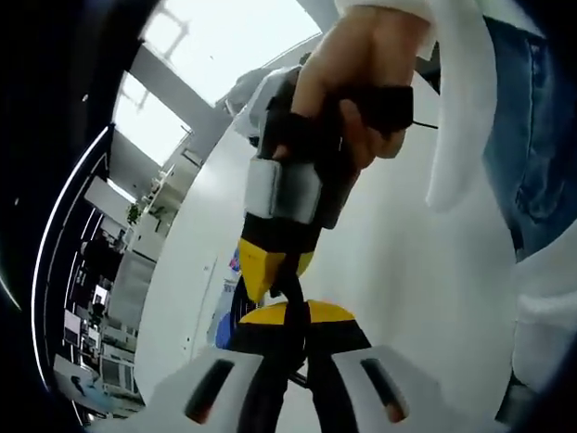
Am I right that the surface at <307, 282> is closer to the camera than the surface at <388, 267>, or not? -> No
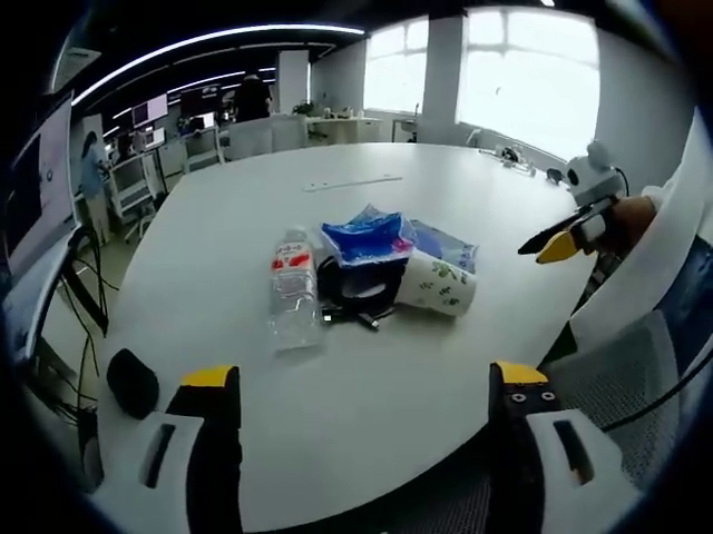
Am I right that the white round table seen at <223, 211> is closer to the camera than the white paper cup seen at <439, 285>, or not? -> No
